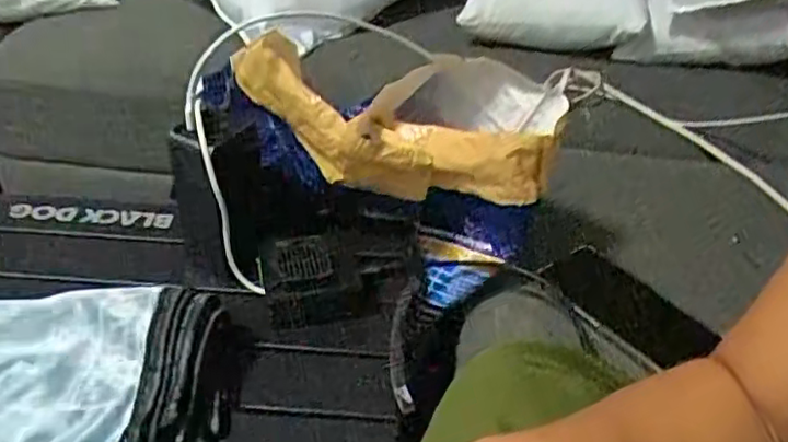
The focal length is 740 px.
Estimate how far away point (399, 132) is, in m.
0.561
